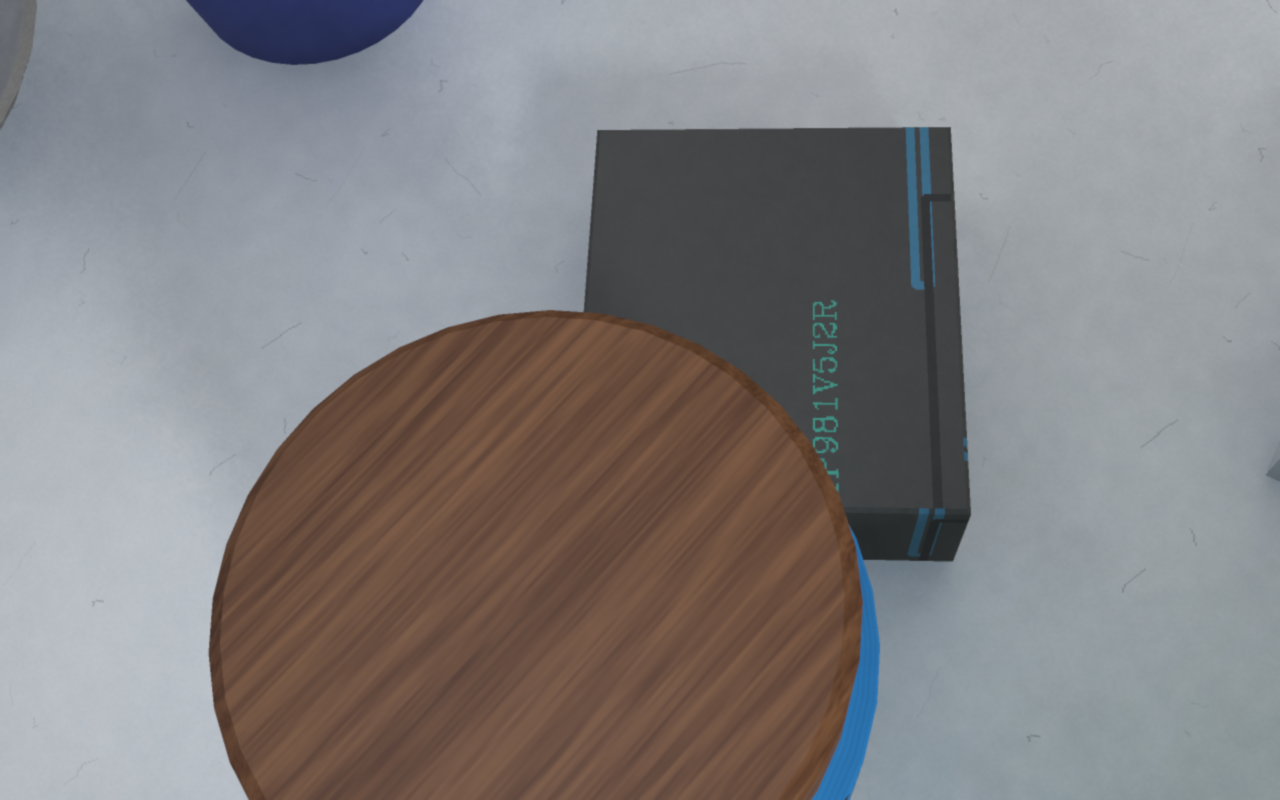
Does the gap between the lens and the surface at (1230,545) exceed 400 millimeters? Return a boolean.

false

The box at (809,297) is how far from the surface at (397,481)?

roughly 129 millimeters

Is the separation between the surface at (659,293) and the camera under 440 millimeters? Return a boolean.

true

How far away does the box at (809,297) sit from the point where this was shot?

roughly 266 millimeters

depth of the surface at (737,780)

roughly 138 millimeters

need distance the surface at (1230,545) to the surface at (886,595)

roughly 67 millimeters

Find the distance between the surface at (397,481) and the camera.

roughly 155 millimeters

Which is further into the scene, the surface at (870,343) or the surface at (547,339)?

the surface at (870,343)

